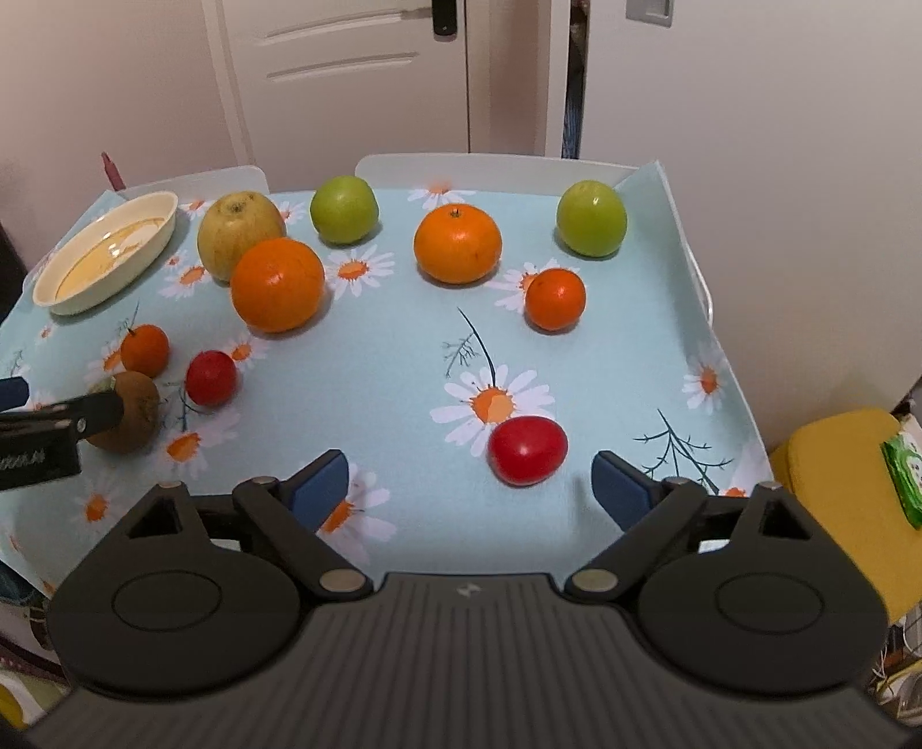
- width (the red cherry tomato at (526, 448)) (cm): 3
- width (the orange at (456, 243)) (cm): 6
